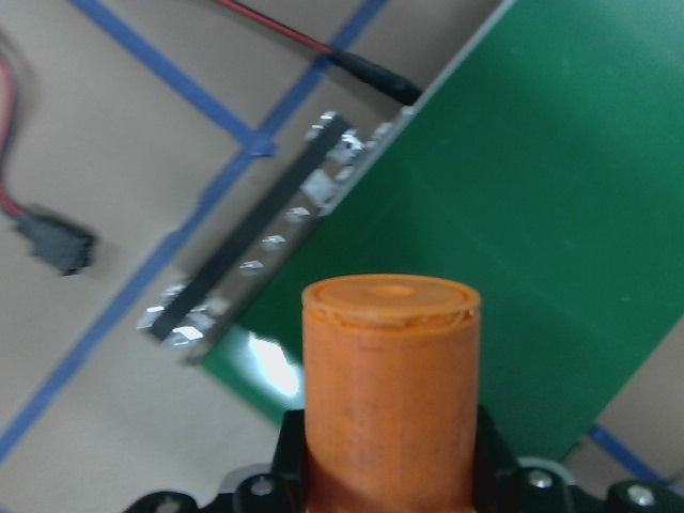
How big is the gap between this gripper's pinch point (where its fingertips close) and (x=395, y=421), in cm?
4.8

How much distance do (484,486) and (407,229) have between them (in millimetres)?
105

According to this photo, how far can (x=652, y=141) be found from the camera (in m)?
0.205

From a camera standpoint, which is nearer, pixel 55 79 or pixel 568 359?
pixel 568 359

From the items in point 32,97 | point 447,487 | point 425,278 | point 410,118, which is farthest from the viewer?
point 32,97

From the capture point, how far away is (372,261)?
0.649ft

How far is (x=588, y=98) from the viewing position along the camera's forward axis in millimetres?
201

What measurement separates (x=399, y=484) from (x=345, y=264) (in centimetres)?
9.6

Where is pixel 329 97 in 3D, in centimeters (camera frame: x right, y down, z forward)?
(-0.8, -8.5, 26.4)

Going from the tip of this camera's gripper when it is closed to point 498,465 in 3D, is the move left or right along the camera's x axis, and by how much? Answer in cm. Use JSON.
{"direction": "right", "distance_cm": 2.3}

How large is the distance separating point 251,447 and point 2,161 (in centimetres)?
19.8

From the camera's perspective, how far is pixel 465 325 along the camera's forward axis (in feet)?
0.406

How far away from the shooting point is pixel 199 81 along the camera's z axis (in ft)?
0.839

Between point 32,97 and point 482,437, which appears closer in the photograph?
point 482,437

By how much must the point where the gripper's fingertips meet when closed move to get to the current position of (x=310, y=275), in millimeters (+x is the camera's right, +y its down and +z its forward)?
(-26, -51, 36)

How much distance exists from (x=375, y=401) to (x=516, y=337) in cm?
11.1

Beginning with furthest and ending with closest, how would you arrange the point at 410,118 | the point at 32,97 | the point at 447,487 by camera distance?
the point at 32,97 → the point at 410,118 → the point at 447,487

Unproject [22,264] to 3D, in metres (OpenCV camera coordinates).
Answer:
(-0.166, 0.003, 0.255)

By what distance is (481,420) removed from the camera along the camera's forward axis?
139 millimetres

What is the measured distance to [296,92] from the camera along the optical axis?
26.1 centimetres

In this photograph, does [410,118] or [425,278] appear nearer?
[425,278]

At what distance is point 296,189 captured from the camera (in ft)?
0.703

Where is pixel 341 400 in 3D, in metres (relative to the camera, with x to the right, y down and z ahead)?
(-0.001, 0.034, 0.120)

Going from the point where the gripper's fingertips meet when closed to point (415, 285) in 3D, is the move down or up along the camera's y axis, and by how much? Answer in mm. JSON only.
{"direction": "up", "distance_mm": 49}

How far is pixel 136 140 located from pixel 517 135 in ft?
0.609

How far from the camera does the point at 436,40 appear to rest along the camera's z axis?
267mm

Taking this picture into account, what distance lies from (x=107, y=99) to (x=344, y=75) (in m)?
0.122
